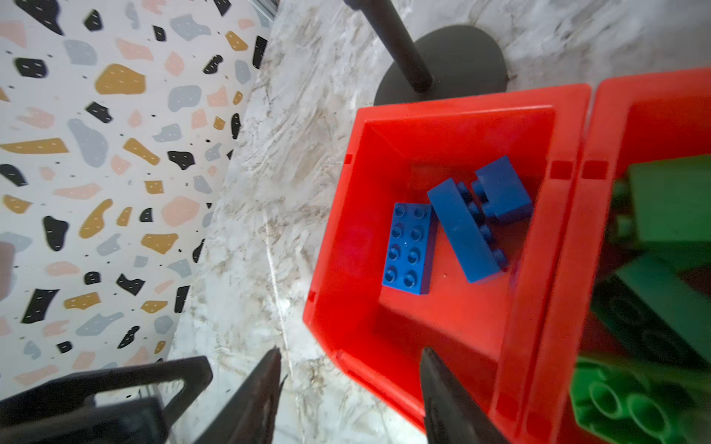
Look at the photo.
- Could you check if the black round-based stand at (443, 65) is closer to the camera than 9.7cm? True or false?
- false
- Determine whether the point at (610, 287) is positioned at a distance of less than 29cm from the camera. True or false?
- true
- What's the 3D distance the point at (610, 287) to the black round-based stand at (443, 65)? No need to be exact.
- 18cm
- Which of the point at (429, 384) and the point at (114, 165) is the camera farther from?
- the point at (114, 165)
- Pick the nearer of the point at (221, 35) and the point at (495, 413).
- the point at (495, 413)
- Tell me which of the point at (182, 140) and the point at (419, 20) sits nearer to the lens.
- the point at (419, 20)
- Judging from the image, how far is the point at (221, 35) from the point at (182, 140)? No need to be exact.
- 19cm
